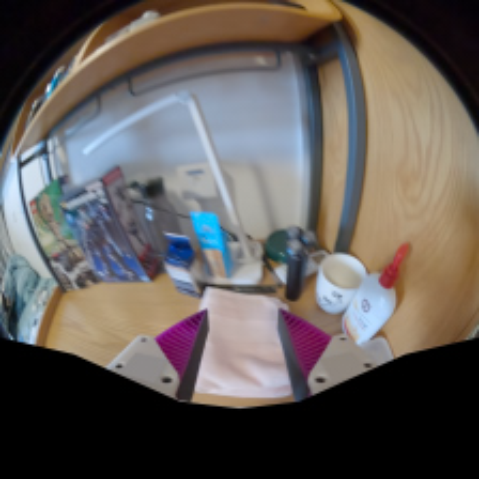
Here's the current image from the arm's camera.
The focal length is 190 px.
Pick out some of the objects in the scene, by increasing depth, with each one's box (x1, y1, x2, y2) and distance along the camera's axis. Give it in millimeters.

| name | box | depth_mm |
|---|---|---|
| pink cloth | [195, 289, 293, 398] | 262 |
| black cylindrical device | [287, 240, 308, 302] | 297 |
| white mug | [316, 252, 368, 314] | 334 |
| blue box | [190, 212, 233, 278] | 348 |
| white desk lamp | [83, 92, 263, 284] | 442 |
| dark green round object | [265, 231, 289, 263] | 474 |

